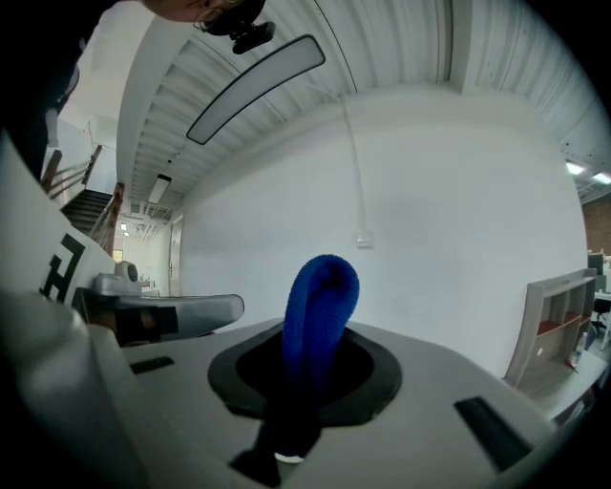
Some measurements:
The blue cloth at pixel x=323, y=287 or point x=249, y=242: which one is nearer the camera?
The blue cloth at pixel x=323, y=287.
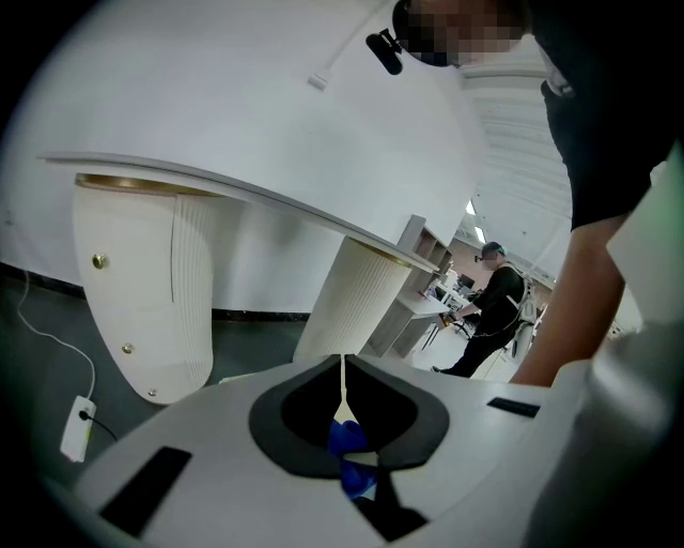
Point x=249, y=290 or point x=487, y=226: which one is nearer the camera?
Point x=249, y=290.
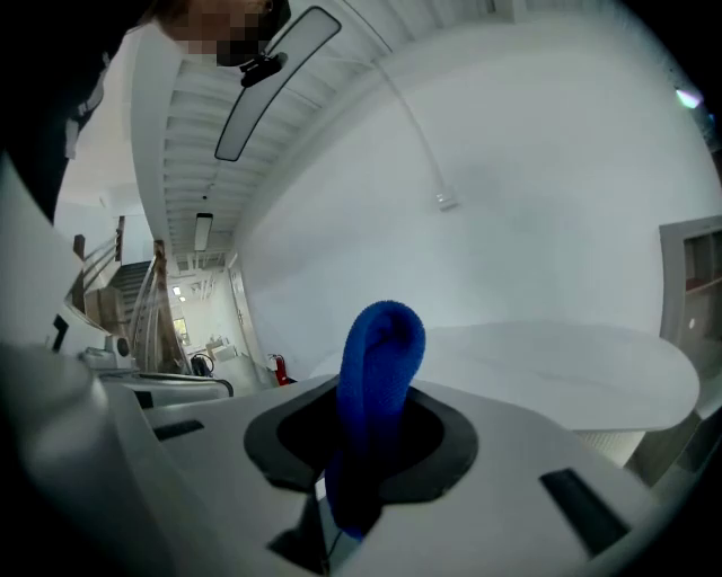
Point x=350, y=185 or point x=478, y=151: which one is nearer the camera?
Point x=478, y=151.
